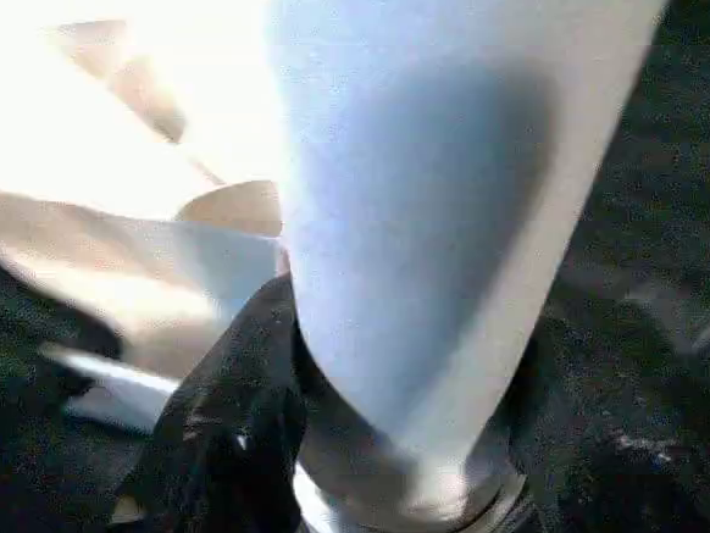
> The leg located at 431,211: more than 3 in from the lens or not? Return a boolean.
False
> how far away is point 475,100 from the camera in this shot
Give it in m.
Approximately 0.047 m
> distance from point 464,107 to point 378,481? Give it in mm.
Approximately 73 mm
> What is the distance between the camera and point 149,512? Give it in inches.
Approximately 2.2 in
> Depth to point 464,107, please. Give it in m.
Approximately 0.047 m
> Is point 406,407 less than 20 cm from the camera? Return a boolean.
True
